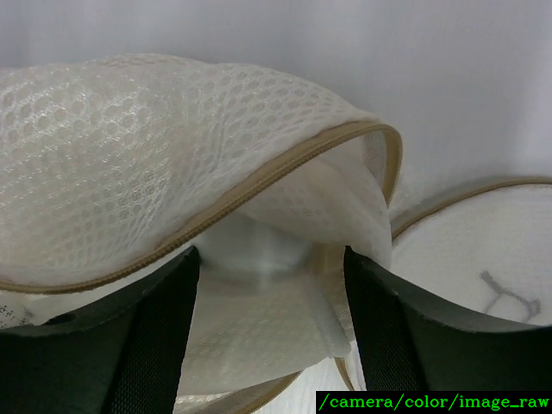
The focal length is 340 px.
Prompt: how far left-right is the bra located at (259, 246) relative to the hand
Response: About 0.005 metres to the left.

